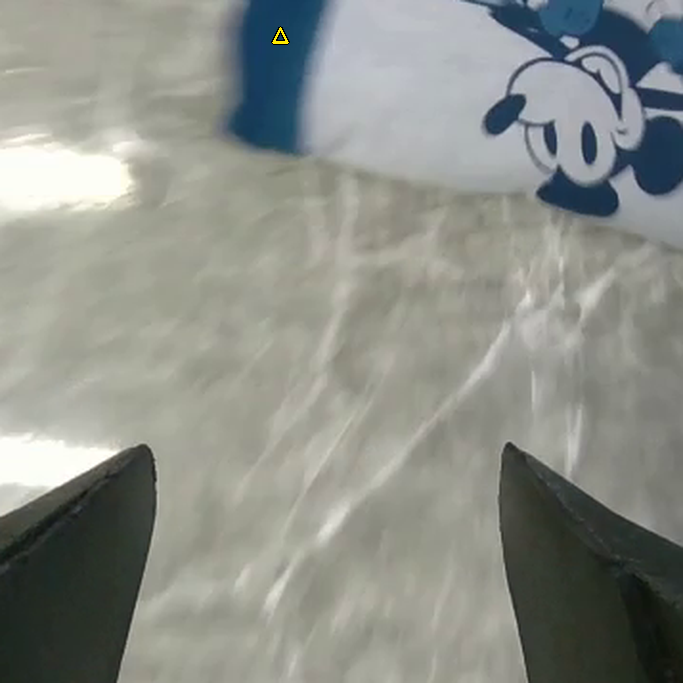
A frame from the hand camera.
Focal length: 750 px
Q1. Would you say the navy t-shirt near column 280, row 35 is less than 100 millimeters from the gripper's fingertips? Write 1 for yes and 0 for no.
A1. 0

